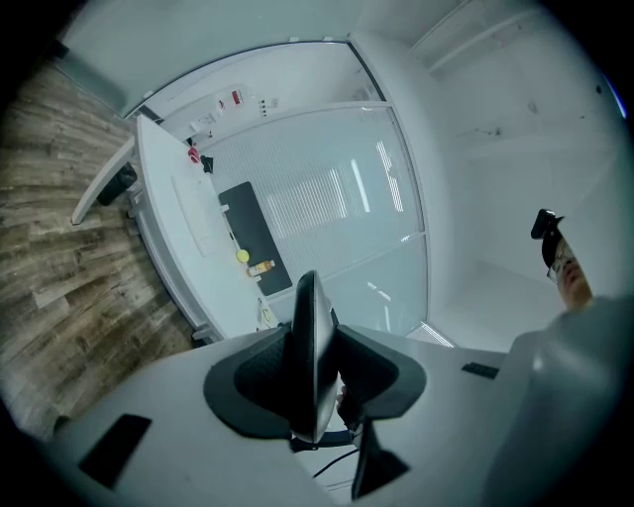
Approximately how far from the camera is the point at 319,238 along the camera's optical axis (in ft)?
3.35

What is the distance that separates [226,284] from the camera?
0.60 m

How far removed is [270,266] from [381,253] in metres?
0.86

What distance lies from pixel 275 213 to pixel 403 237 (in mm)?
1048

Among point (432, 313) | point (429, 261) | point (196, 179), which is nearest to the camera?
point (196, 179)

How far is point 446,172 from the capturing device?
1095mm

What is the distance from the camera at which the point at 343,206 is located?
3.303 ft

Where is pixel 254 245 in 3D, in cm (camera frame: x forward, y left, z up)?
(91.5, 38.6, 5.5)

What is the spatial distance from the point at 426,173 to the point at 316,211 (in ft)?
3.52

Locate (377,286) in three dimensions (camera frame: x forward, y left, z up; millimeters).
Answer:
(1221, -544, -285)

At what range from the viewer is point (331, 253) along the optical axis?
107.0cm

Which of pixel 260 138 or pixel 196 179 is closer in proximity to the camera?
pixel 196 179

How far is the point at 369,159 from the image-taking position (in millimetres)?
965

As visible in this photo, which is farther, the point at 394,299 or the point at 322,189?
the point at 394,299

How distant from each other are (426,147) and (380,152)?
538 millimetres

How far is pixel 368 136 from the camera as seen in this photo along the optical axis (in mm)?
915

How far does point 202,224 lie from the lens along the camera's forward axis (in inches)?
21.47

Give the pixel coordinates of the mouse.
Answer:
[312, 368]
